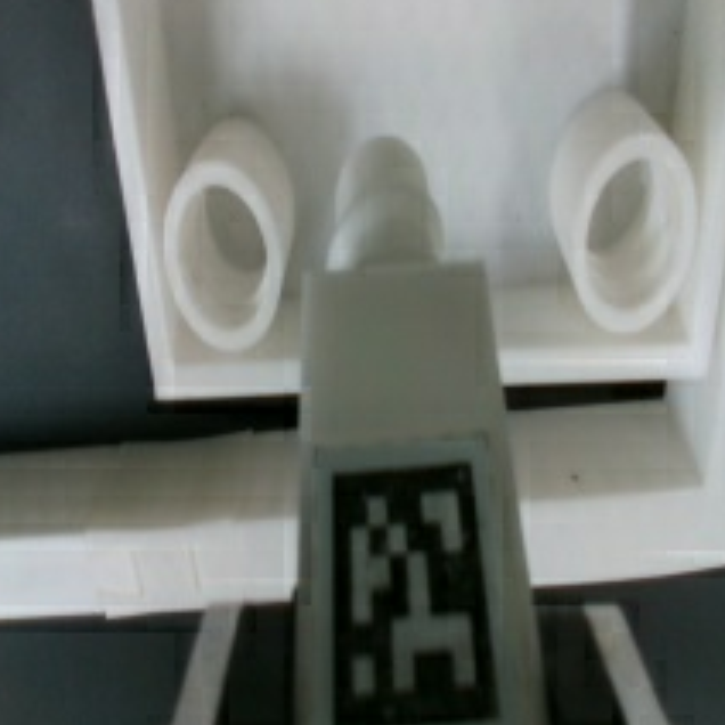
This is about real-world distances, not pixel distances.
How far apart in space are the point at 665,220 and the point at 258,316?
0.12m

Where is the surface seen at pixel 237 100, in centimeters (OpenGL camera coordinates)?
(-3.9, 4.6, -16.7)

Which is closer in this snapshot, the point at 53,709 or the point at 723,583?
the point at 723,583

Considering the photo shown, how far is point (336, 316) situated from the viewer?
3.31 inches

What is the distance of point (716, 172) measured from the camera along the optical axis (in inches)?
5.73

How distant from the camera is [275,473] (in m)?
0.19

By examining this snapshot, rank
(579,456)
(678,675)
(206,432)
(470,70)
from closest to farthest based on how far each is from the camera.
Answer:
1. (470,70)
2. (579,456)
3. (206,432)
4. (678,675)

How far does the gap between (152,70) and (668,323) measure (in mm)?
157

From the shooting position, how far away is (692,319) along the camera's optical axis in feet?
0.52

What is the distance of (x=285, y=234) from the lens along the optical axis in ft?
0.53

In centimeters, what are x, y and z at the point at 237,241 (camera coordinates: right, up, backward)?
(-4.1, 2.3, -17.9)

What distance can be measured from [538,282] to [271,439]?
10.0cm

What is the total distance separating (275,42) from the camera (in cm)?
16.2

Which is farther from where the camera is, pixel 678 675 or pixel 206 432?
pixel 678 675

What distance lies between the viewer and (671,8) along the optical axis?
15.5 cm

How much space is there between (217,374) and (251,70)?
0.174ft

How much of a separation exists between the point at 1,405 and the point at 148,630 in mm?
76

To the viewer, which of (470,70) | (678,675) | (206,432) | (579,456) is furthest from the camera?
(678,675)

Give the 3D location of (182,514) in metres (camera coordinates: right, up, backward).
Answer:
(-0.062, -0.029, -0.188)

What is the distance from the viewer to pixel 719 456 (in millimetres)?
169

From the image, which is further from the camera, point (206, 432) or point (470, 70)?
point (206, 432)

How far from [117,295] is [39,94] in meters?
0.04

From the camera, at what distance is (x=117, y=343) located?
0.652ft
